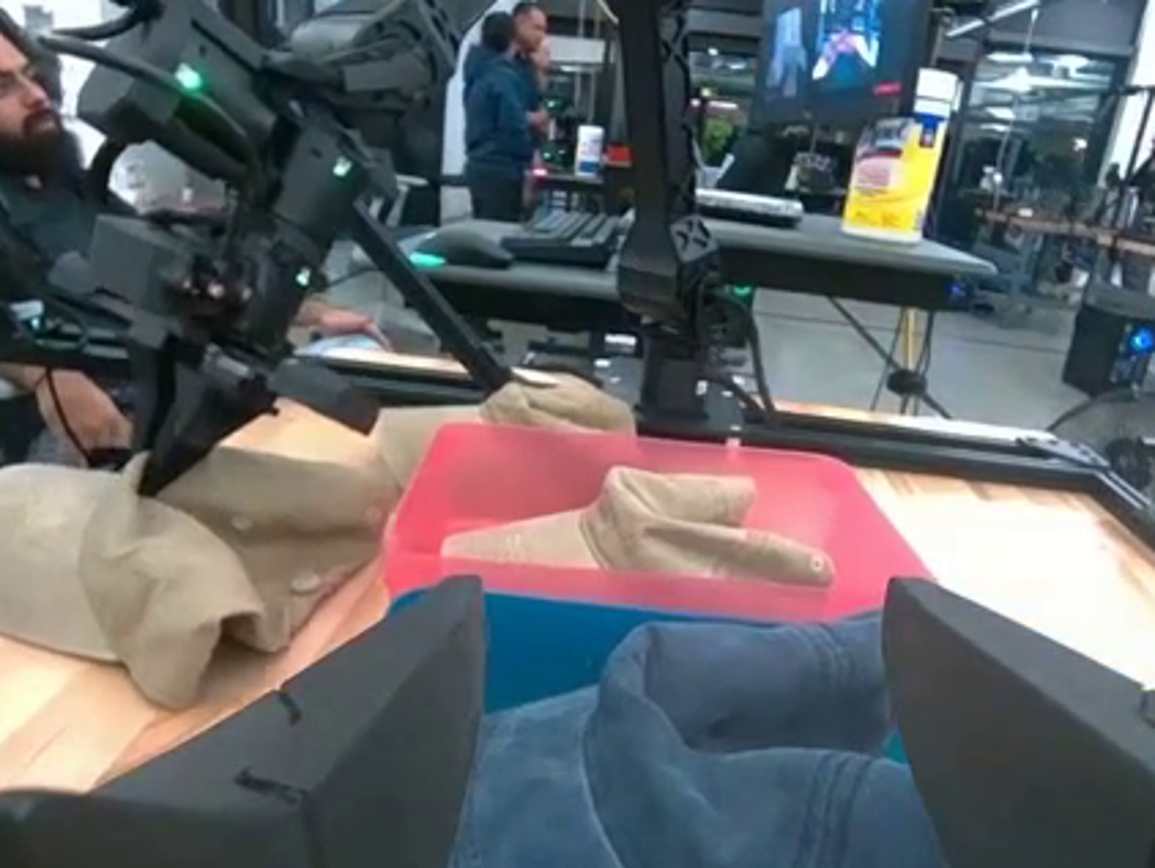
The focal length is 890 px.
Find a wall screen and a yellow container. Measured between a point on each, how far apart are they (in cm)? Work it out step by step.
Wall screen: at (849, 34), depth ≈ 115.9 cm
Yellow container: at (904, 168), depth ≈ 113.7 cm
Difference across the image ≈ 19.6 cm
Depth difference = 115.9 − 113.7 = 2.2 cm
Total distance = √(difference across the image² + depth difference²) = √(19.6² + 2.2²) = 19.7 cm
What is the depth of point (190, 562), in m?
0.39
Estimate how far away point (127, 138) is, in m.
0.39
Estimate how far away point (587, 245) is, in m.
1.21
